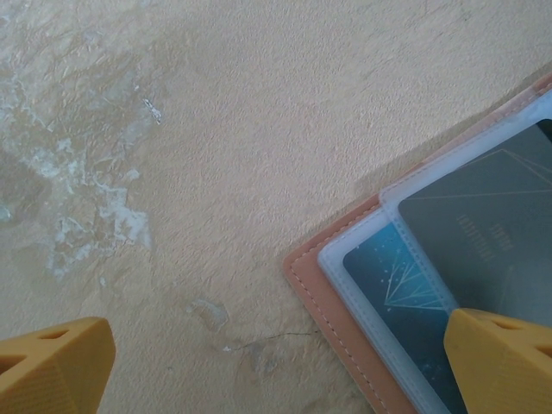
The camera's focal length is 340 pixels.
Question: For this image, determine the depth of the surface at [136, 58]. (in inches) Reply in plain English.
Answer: In camera coordinates, the surface at [136, 58] has a depth of 5.2 in.

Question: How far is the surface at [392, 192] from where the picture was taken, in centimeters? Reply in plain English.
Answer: The camera sees the surface at [392, 192] at a depth of 10.6 cm.

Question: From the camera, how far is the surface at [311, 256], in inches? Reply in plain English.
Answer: The range from the camera to the surface at [311, 256] is 4.3 in.

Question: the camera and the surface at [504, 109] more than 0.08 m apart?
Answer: yep

